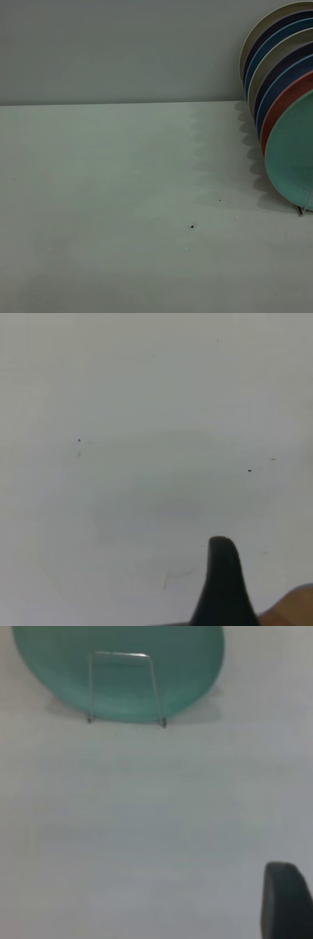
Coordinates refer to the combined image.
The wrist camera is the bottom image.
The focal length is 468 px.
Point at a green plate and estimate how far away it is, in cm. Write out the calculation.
Location: (118, 630)
Edge pixels: (23, 659), (223, 659)
Span in the image = 223 - 23 = 200 px
Actual span ~ 20.7 cm
Depth = focal length * actual span / span in the image = 468 * 20.7 / 200 = 48.4 cm
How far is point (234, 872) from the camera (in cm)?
44.5
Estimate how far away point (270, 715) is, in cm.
54.5
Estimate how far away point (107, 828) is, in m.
0.465
